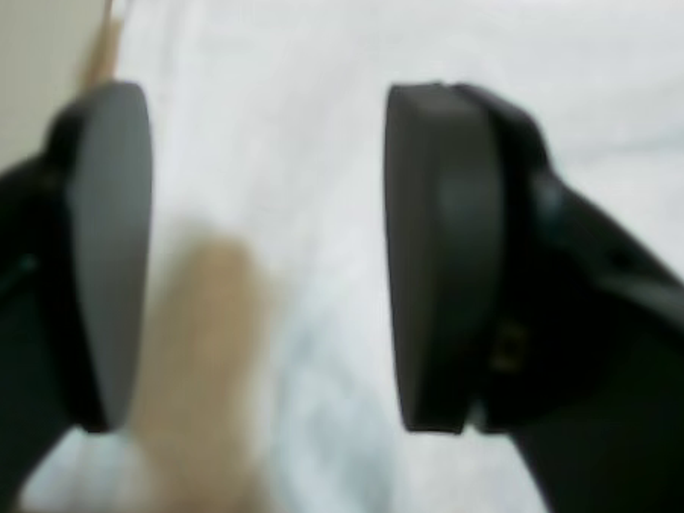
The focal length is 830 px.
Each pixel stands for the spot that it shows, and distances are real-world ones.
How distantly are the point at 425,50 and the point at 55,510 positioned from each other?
0.123 metres

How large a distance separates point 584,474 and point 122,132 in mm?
69

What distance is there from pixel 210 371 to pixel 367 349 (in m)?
0.033

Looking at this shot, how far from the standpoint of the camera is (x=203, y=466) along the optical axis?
0.167 meters

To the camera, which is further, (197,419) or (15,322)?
(197,419)

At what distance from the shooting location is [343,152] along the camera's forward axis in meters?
0.175

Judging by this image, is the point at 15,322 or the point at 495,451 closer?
the point at 15,322

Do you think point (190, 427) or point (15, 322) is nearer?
point (15, 322)

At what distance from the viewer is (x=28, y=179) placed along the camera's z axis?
89 millimetres

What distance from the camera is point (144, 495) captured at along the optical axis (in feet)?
0.546

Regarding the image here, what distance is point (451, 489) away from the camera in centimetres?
16.3

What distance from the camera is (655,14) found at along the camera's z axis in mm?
176

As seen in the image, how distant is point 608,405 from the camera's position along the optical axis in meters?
0.081

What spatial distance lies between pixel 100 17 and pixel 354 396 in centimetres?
10.7

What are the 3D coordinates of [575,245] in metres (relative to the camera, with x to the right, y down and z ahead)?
(0.024, -0.001, 0.086)

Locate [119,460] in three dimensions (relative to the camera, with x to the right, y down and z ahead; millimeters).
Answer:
(-45, 41, 168)

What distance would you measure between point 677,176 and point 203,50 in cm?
10.6

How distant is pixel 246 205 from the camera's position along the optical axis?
176 mm

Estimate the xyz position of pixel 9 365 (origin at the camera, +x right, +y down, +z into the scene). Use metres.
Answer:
(-0.034, 0.011, 0.084)

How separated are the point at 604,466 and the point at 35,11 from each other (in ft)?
0.560

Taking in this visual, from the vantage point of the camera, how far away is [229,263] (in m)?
0.175
